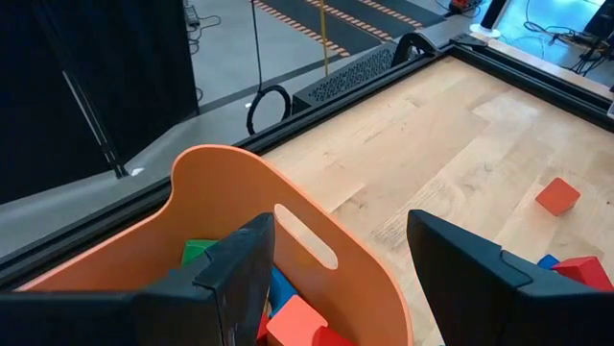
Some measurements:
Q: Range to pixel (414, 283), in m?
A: 0.292 m from the camera.
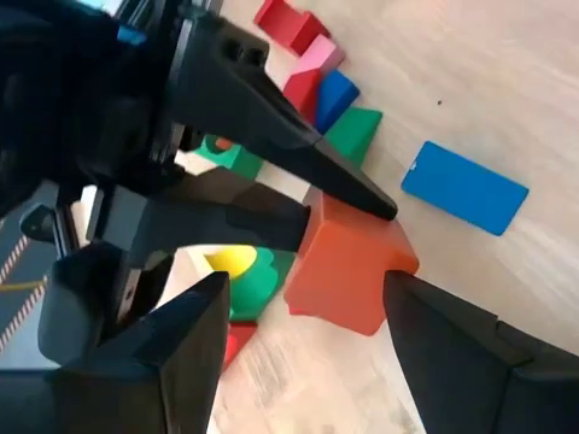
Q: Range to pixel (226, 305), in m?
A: 0.096 m from the camera.
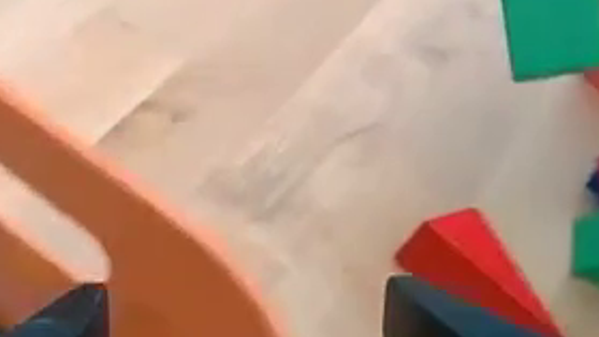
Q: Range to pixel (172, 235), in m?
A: 0.134 m from the camera.
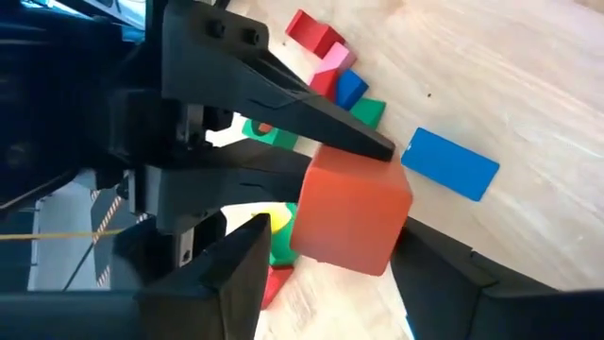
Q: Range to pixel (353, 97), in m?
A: 0.286 m from the camera.
